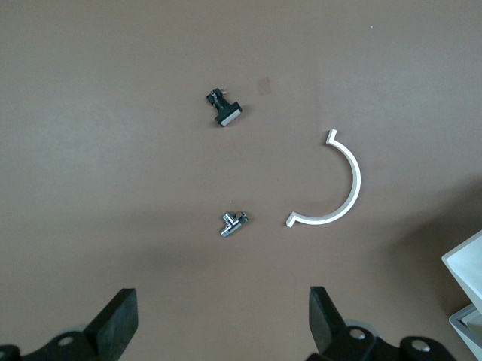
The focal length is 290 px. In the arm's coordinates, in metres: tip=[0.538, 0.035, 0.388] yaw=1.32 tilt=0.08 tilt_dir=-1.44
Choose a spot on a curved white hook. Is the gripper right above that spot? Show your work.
Curved white hook: pixel (295, 217)
Where the gripper would land: (252, 192)
Error right in the picture ≈ 0.078 m
Error up in the picture ≈ -0.047 m
Picture right, in the arm's axes = (cos(yaw), sin(yaw)) = (cos(1.32), sin(1.32)) = (0.248, 0.969)
Picture up, in the arm's axes = (-sin(yaw), cos(yaw)) = (-0.969, 0.248)
Move = error right × picture right + error up × picture up = 0.078 × (0.248, 0.969) + (-0.047) × (-0.969, 0.248) = (0.065, 0.064) m
New position = tip + move = (0.538, 0.035) + (0.065, 0.064) = (0.603, 0.099) m
Distance to move = √(0.065² + 0.064²) = 0.091 m
Lined up (within 0.02 m)? 0.091 ≥ 0.02, so no
